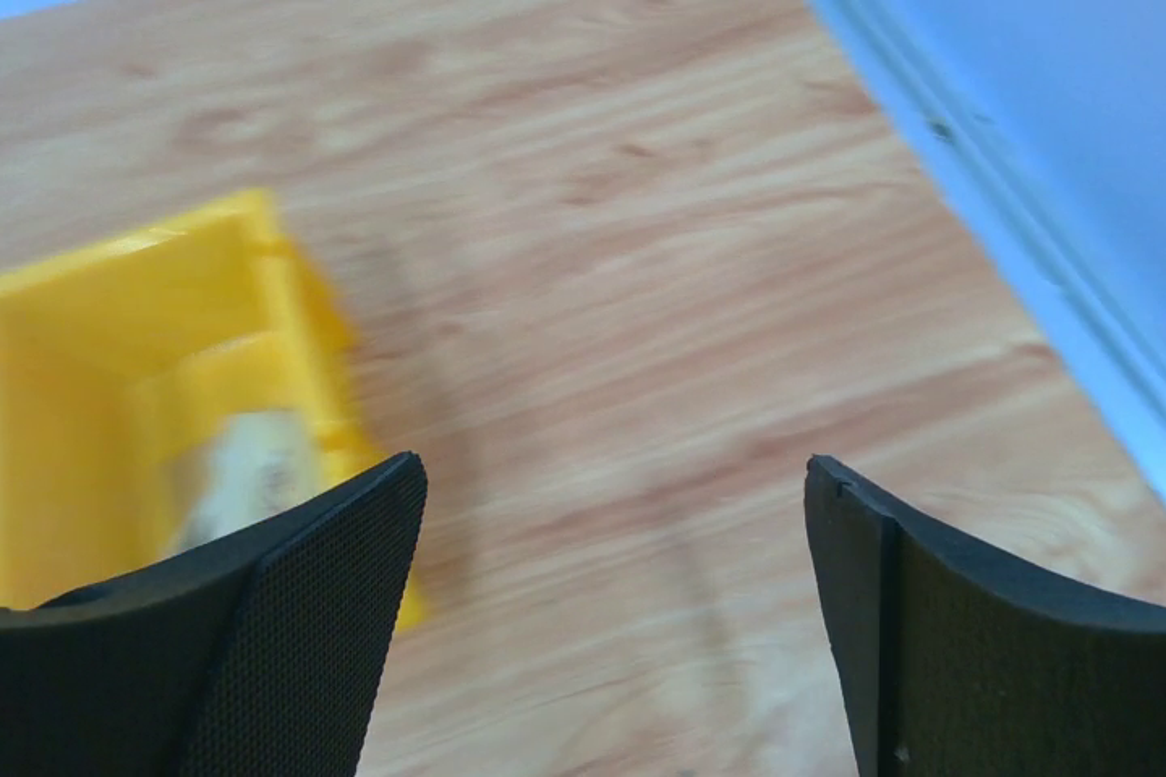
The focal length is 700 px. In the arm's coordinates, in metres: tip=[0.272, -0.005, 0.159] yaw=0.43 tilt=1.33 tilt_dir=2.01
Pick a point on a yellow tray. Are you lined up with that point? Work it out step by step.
Yellow tray: pixel (169, 331)
Going straight down, the gripper lands at: (642, 598)
Error right in the picture ≈ -0.214 m
Error up in the picture ≈ 0.112 m
Picture right, in the arm's axes = (cos(yaw), sin(yaw)) = (cos(0.43), sin(0.43)) = (0.909, 0.417)
Picture up, in the arm's axes = (-sin(yaw), cos(yaw)) = (-0.417, 0.909)
Move = error right × picture right + error up × picture up = -0.214 × (0.909, 0.417) + 0.112 × (-0.417, 0.909) = (-0.241, 0.013) m
New position = tip + move = (0.272, -0.005) + (-0.241, 0.013) = (0.031, 0.008) m
Distance to move = √((-0.241)² + 0.013²) = 0.241 m
Lined up (within 0.02 m)? 0.241 ≥ 0.02, so no
